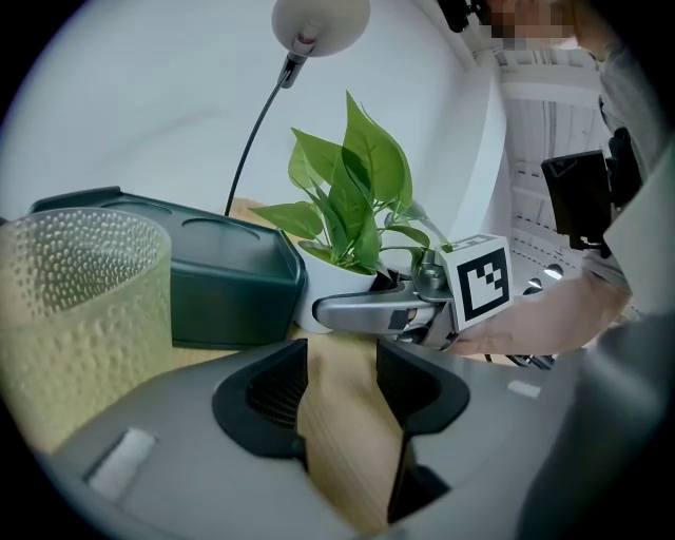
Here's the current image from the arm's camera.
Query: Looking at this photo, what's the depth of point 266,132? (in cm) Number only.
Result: 41.1
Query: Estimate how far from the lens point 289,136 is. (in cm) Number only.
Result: 45.1
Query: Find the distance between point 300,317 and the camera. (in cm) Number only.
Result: 16.1
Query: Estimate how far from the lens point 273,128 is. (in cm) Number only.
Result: 41.4
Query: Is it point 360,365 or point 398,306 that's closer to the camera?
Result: point 398,306
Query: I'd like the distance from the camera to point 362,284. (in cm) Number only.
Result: 13.8
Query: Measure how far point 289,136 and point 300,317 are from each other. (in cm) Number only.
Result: 60.5
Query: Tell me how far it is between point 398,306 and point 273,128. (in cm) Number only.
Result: 64.4
